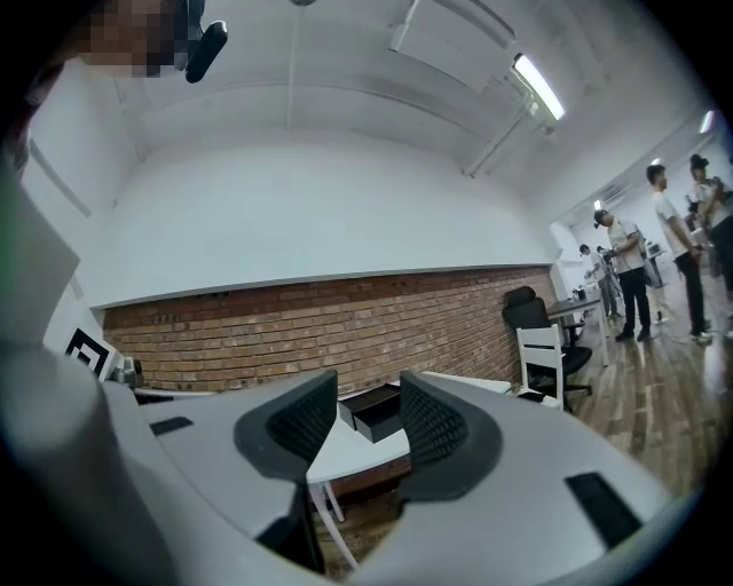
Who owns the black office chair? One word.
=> Unknown
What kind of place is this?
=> It's an indoor room, like an office or lab, with white walls, a brick lower section and a wood-look floor.
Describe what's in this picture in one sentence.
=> A fisheye view past a gripper's two dark textured fingers shows a dark open box on a white table, with a brick and white wall behind and several people standing off to the right.
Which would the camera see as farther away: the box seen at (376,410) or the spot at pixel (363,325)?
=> the spot at pixel (363,325)
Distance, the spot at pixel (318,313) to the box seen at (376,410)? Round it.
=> 0.61 m
